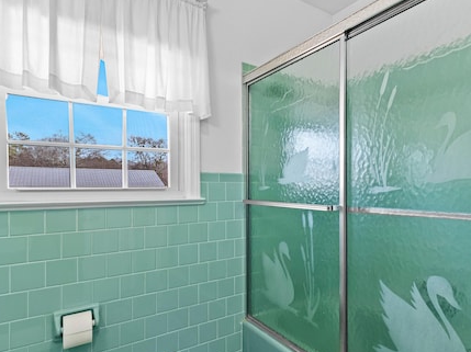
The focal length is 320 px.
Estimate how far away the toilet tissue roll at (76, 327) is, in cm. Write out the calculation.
Opposite edges: (78, 312), (78, 346)
Physical span ≈ 15.0 cm
Apparent span = 346 − 312 = 34 px
Distance from the camera = focal length × physical span ÷ apparent span = 320 × 15.0 ÷ 34 = 141.2 cm
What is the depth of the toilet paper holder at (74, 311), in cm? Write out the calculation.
Opposite edges: (53, 325), (99, 314)
Physical span ≈ 21.3 cm
Apparent span = √((99 − 53)² + (325 − 314)²) = 47 px
Distance from the camera = focal length × physical span ÷ apparent span = 320 × 21.3 ÷ 47 = 145.0 cm
